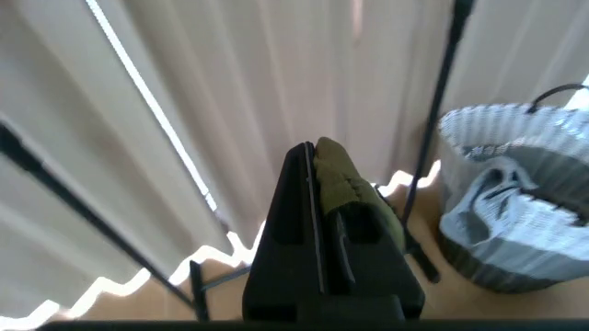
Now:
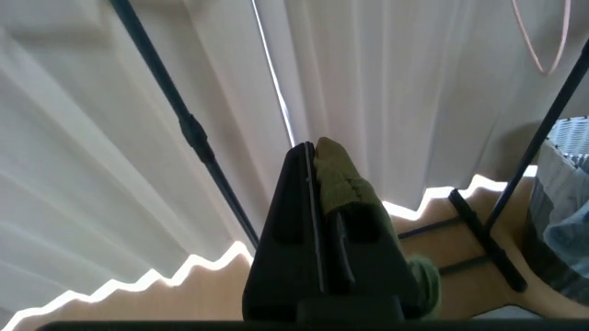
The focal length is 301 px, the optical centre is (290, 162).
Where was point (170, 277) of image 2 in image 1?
[69, 308]
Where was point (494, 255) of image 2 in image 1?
[412, 248]
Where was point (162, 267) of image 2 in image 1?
[58, 297]
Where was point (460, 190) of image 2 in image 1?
[381, 186]
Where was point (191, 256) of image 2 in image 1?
[97, 281]
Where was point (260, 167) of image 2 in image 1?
[152, 175]
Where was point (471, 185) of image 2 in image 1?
[392, 181]
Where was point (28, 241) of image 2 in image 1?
out of view
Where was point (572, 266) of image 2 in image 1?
[473, 253]
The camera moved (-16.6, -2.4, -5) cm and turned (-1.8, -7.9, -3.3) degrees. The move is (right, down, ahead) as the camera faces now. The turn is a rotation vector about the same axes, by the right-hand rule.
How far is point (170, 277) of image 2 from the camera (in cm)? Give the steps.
Match in image 1: (69, 308)
Lens distortion: small
With the camera's turn undone = (69, 308) rotated by (1.8, 7.9, 3.3) degrees = (123, 274)
Disparity in x = 123 − 170 = -47 px
Pixels from centre = 123 − 290 = -167 px
Depth = (focal length × move right − pixels from centre × move ahead) ÷ disparity = (301 × (-16.6) − (-167) × (-5)) ÷ (-47) = (-4996.6 − 835) ÷ (-47) = -5831.6 ÷ (-47) = 124.1 cm
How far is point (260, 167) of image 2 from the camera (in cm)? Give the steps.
Match in image 1: (152, 175)
Lens distortion: small
With the camera's turn undone = (152, 175) rotated by (1.8, 7.9, 3.3) degrees = (199, 159)
Disparity in x = 199 − 260 = -61 px
Pixels from centre = 199 − 290 = -91 px
Depth = (focal length × move right − pixels from centre × move ahead) ÷ disparity = (301 × (-16.6) − (-91) × (-5)) ÷ (-61) = (-4996.6 − 455) ÷ (-61) = -5451.6 ÷ (-61) = 89.4 cm
